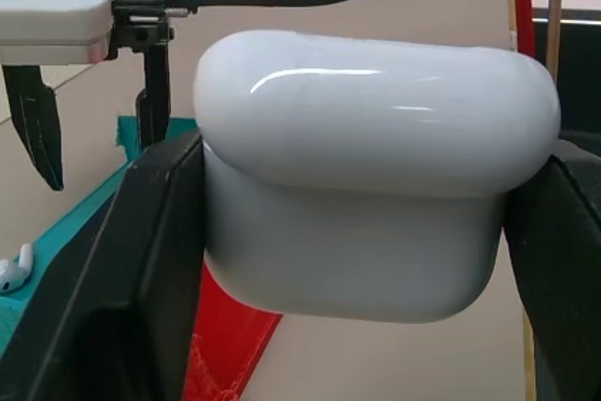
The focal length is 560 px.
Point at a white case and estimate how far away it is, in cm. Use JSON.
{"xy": [376, 190], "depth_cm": 8.0}
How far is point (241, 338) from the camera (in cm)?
20.6
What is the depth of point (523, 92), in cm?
7.3
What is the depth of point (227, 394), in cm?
17.9
